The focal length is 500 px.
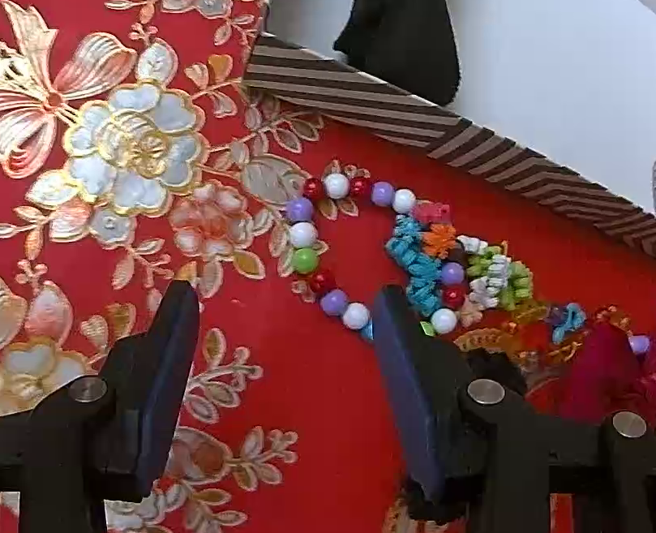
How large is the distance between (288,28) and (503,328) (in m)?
0.155

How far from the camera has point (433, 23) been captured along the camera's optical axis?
178 mm

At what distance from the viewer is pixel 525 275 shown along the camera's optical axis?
19.7 centimetres

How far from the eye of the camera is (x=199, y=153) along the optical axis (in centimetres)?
17.5

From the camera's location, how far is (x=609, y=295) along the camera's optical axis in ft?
0.760

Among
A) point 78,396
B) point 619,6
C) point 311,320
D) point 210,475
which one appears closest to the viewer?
point 78,396

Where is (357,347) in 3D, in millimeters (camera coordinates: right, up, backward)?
(11, -30, -183)

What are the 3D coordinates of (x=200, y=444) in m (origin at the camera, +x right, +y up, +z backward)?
(-0.042, -0.062, -0.160)

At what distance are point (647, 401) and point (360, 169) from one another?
17.8cm

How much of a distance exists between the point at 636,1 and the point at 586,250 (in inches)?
9.53

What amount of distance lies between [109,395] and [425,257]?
129 millimetres

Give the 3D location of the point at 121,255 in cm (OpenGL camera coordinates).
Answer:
(-7.0, 0.2, -16.1)

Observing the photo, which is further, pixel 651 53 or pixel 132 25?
pixel 651 53

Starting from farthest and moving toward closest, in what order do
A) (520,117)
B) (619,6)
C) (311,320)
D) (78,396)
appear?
(619,6) → (520,117) → (311,320) → (78,396)

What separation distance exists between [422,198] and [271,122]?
0.069m

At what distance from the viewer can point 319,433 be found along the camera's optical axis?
17.4cm

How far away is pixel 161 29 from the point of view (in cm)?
17.8

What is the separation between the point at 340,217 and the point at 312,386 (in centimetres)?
6.4

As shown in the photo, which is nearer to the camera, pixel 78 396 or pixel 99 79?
pixel 78 396

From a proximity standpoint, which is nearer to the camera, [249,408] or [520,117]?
[249,408]

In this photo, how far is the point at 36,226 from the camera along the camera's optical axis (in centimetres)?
15.2

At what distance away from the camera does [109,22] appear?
17.0cm

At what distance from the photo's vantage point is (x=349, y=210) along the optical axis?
0.191m
